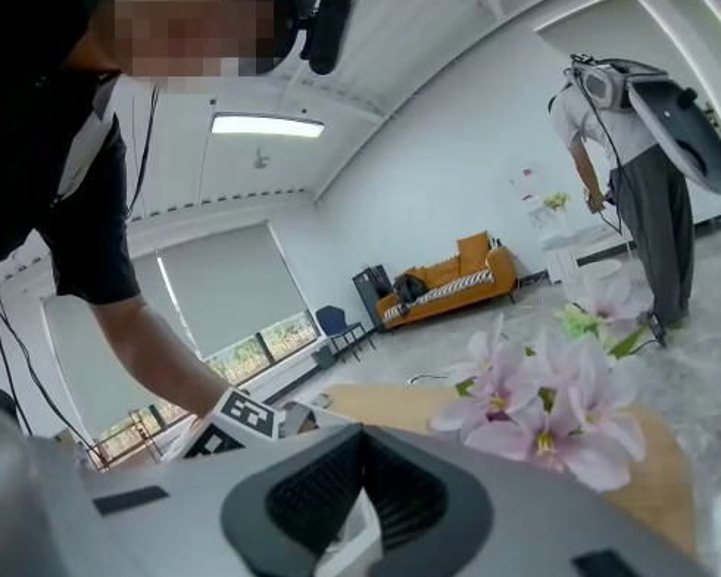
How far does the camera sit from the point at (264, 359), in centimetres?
297.4 cm
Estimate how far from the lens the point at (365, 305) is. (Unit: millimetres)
3790 mm
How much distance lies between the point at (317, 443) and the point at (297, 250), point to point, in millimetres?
3847 mm
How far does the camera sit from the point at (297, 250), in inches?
146.4 in
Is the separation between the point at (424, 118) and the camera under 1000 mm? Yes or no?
no
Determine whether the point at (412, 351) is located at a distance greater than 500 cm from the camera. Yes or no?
no
